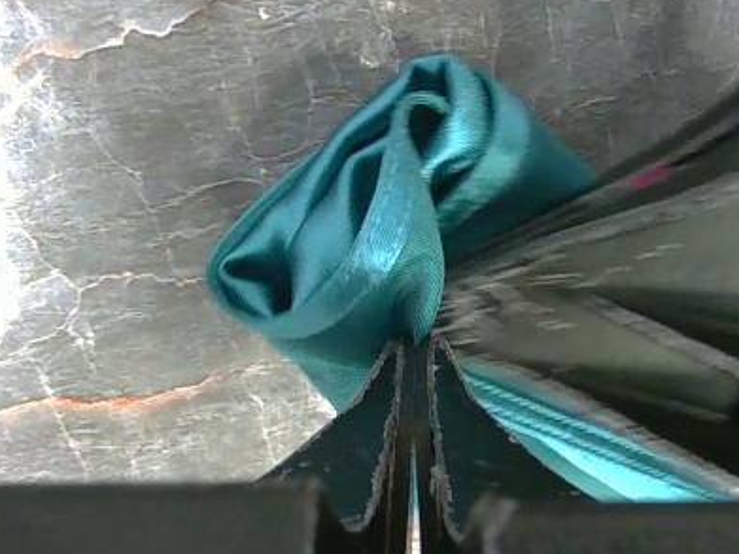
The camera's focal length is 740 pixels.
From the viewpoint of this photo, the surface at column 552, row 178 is 155 mm away.
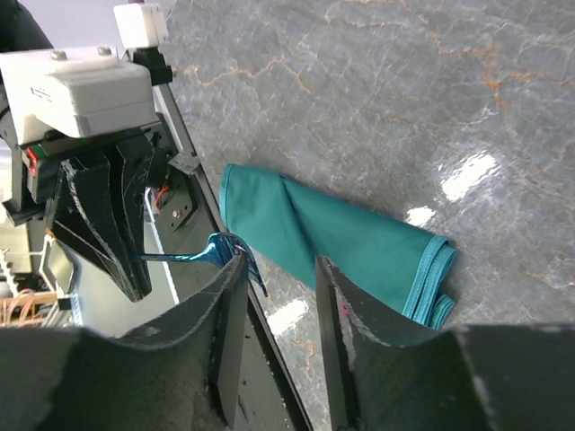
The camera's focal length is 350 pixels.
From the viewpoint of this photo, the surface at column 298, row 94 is 374 mm away.
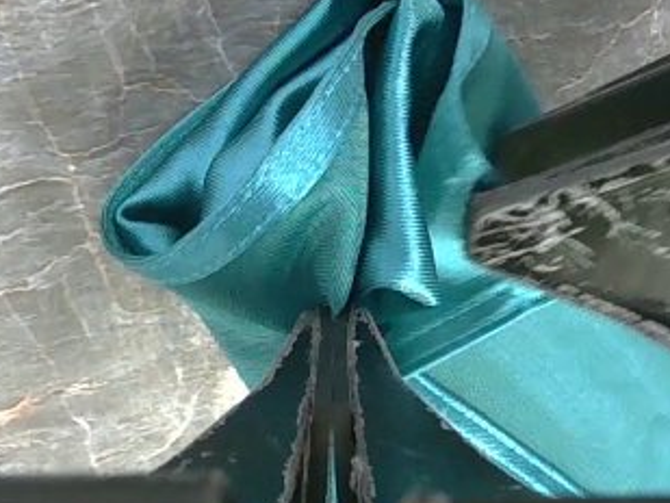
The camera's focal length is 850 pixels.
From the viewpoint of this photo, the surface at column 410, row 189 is 140 mm away.
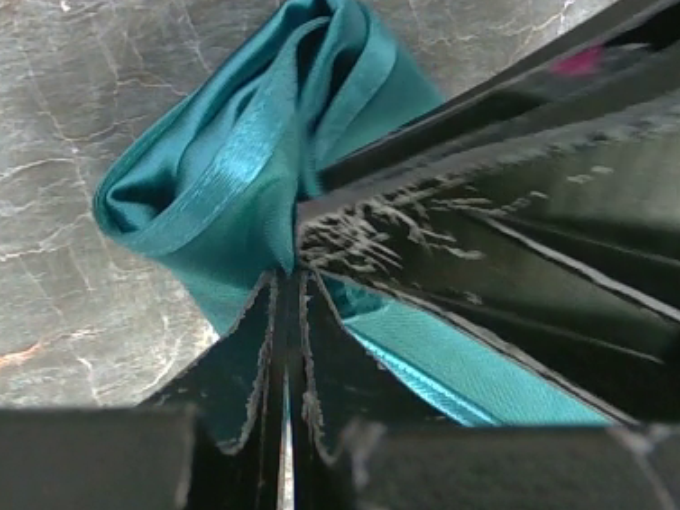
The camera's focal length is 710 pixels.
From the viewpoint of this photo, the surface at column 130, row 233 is 141 mm away.
